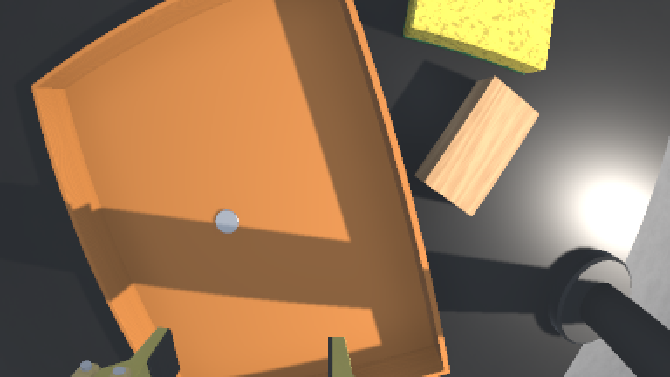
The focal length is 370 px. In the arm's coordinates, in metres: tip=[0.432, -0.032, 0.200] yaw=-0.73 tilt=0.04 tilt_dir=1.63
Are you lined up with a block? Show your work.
Block: pixel (477, 143)
Where the gripper would land: (291, 245)
Error right in the image ≈ 0.125 m
Error up in the image ≈ 0.082 m
Image right, in the arm's axes = (cos(yaw), sin(yaw)) = (cos(-0.73), sin(-0.73)) = (0.745, -0.667)
Image up, in the arm's axes = (-sin(yaw), cos(yaw)) = (0.667, 0.745)
Move = error right × image right + error up × image up = 0.125 × (0.745, -0.667) + 0.082 × (0.667, 0.745) = (0.148, -0.022) m
Target = tip + move = (0.432, -0.032) + (0.148, -0.022) = (0.580, -0.054) m
Length of the move = √(0.148² + (-0.022)²) = 0.150 m
Lined up (within 0.02 m)? 0.150 ≥ 0.02, so no
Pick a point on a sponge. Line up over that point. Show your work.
Sponge: pixel (478, 11)
Where the gripper would land: (291, 245)
Error right in the image ≈ 0.124 m
Error up in the image ≈ 0.173 m
Image right, in the arm's axes = (cos(yaw), sin(yaw)) = (cos(-0.73), sin(-0.73)) = (0.745, -0.667)
Image up, in the arm's axes = (-sin(yaw), cos(yaw)) = (0.667, 0.745)
Move = error right × image right + error up × image up = 0.124 × (0.745, -0.667) + 0.173 × (0.667, 0.745) = (0.208, 0.046) m
Target = tip + move = (0.432, -0.032) + (0.208, 0.046) = (0.640, 0.014) m
Length of the move = √(0.208² + 0.046²) = 0.213 m
Already lined up (within 0.02 m)? 0.213 ≥ 0.02, so no
